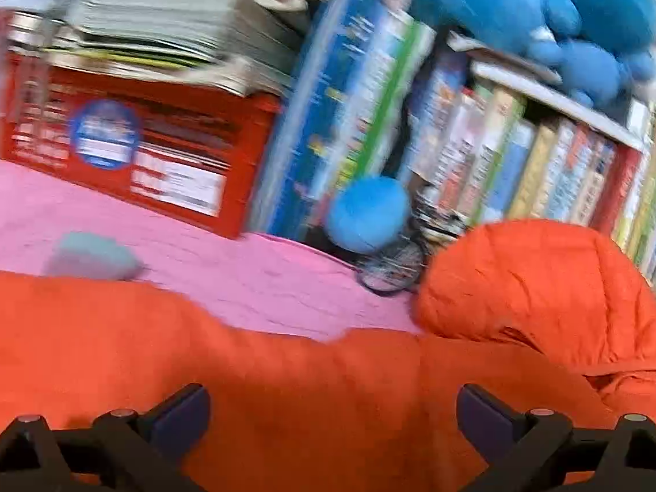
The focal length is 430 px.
gripper opening for the blue ball at (367, 214):
7.9 centimetres.
true distance the red crate at (182, 154) to the blue ball at (367, 214):
18.8 centimetres.
the blue ball at (367, 214) camera range:
36.7 centimetres.
depth to the red crate at (182, 154):
38.2 centimetres.
